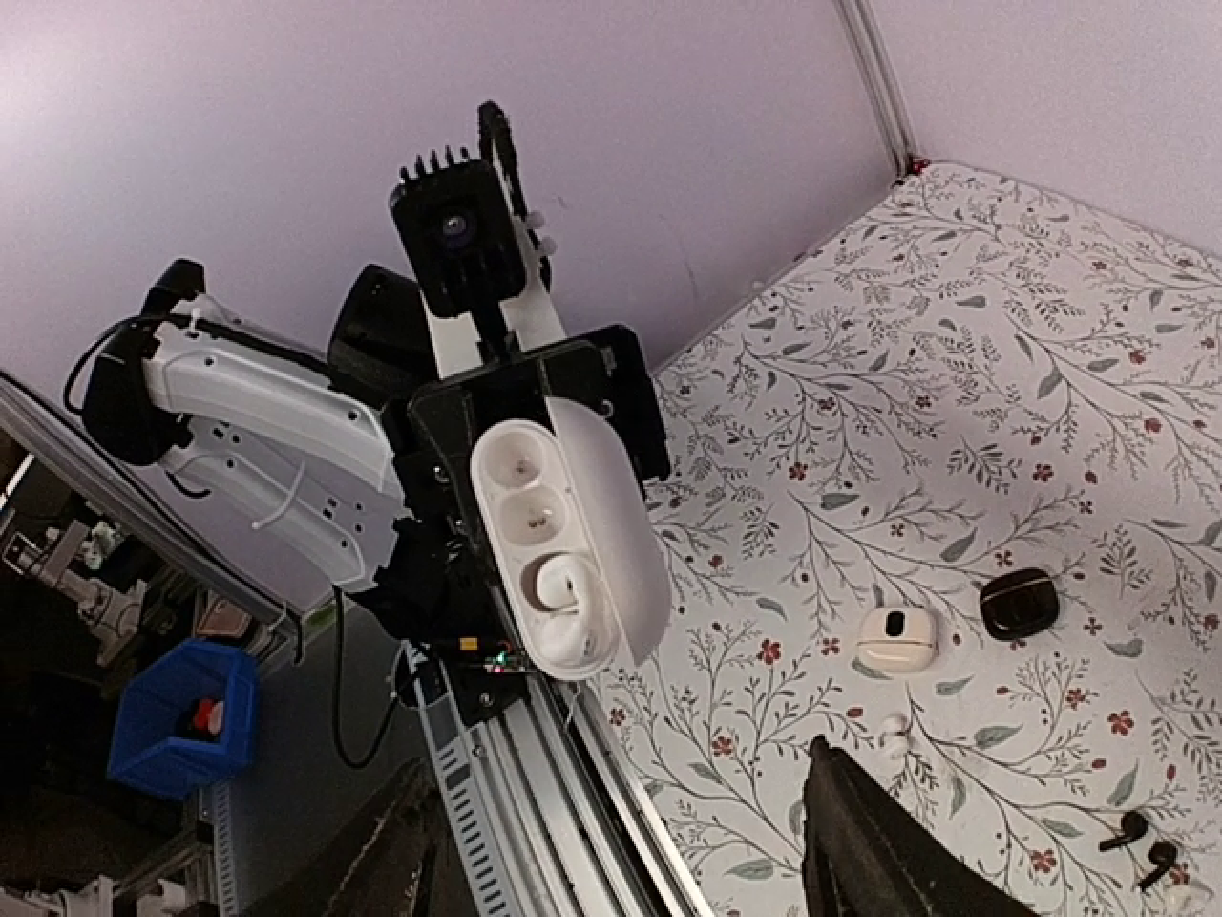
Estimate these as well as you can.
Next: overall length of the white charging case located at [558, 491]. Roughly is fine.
6cm.
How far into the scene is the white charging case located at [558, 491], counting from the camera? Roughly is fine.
16cm.
